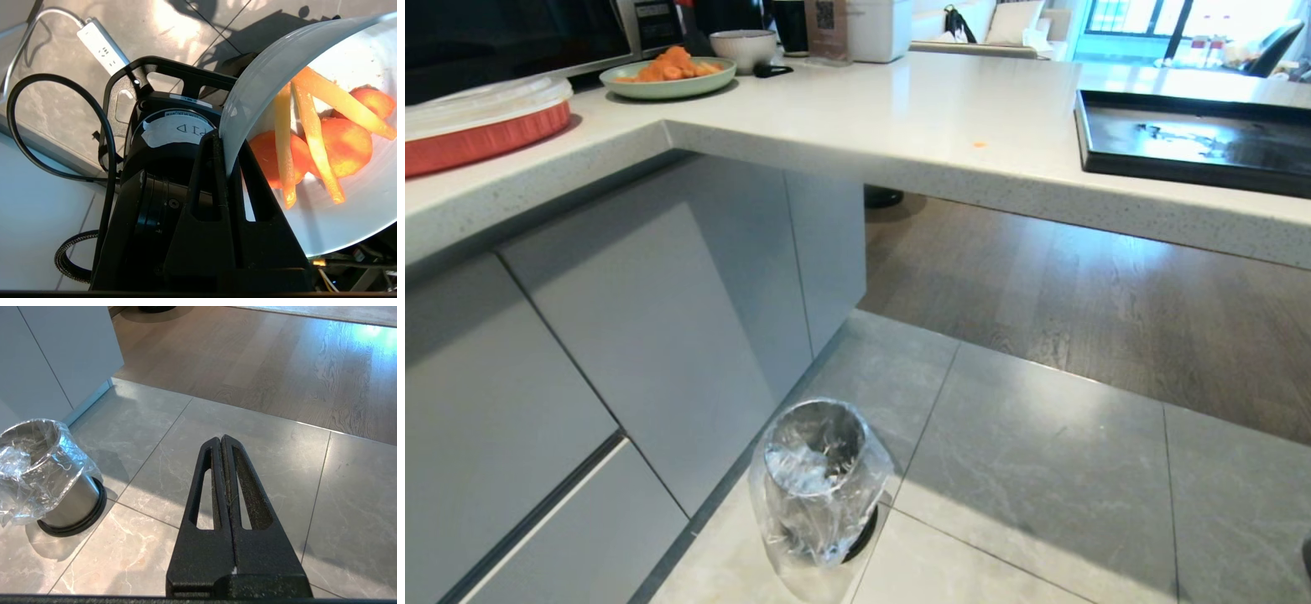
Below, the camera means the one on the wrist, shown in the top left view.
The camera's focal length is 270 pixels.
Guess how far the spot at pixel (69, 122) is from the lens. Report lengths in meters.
It's roughly 0.87 m from the lens.

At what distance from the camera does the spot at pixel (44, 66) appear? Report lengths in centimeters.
It's roughly 76 cm from the lens.

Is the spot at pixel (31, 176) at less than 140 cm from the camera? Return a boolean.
True

